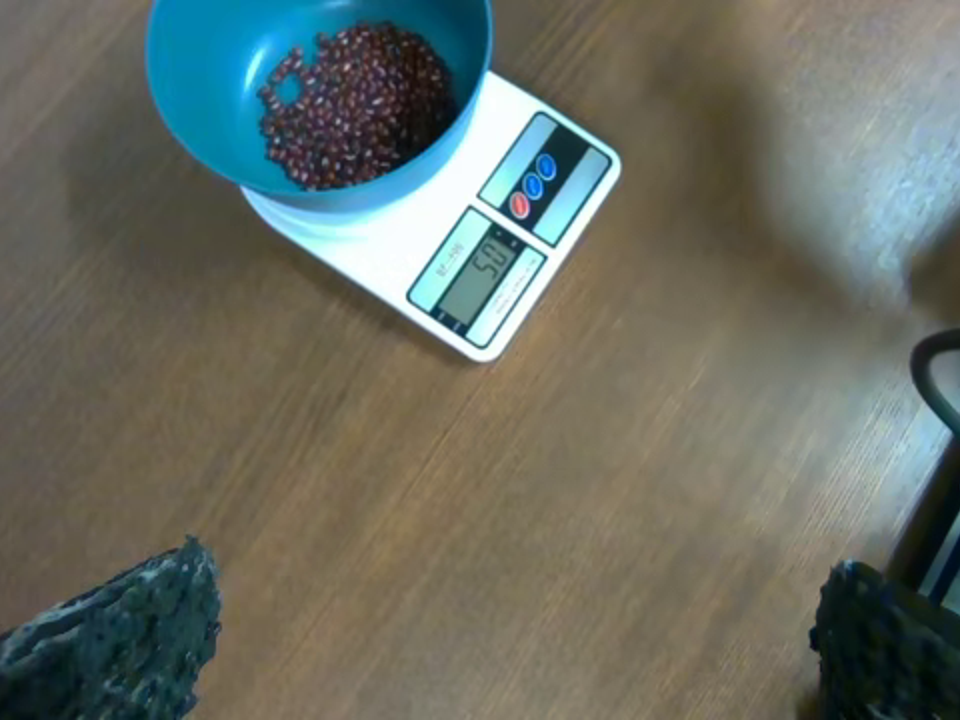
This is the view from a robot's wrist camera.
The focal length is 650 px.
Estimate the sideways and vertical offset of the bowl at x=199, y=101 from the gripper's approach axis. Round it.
left by 17 cm, up by 5 cm

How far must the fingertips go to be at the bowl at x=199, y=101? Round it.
34 cm

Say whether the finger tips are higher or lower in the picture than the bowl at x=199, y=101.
lower

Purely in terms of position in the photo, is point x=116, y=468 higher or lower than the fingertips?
higher

